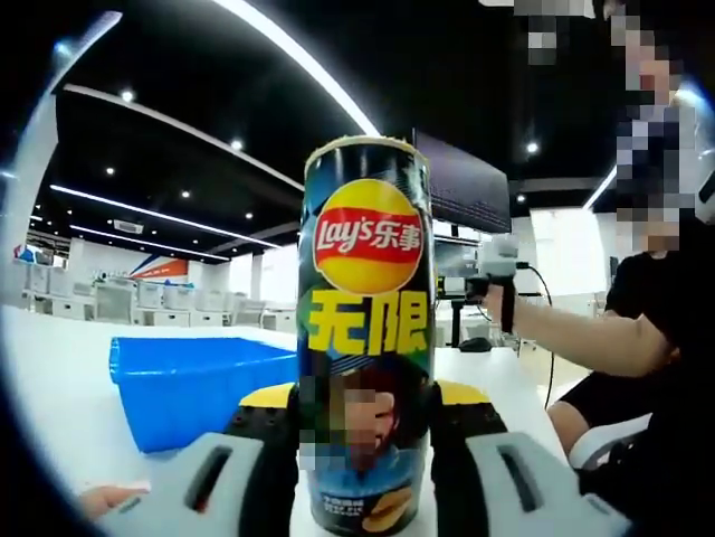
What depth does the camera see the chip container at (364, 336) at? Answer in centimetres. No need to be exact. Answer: 7 cm.
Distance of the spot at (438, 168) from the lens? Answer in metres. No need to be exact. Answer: 0.83 m.
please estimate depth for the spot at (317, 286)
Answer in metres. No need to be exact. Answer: 0.08 m.
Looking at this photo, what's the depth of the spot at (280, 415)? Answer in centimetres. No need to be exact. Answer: 7 cm.
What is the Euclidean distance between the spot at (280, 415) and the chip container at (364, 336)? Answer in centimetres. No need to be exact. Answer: 5 cm.
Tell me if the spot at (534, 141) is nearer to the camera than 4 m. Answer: Yep.
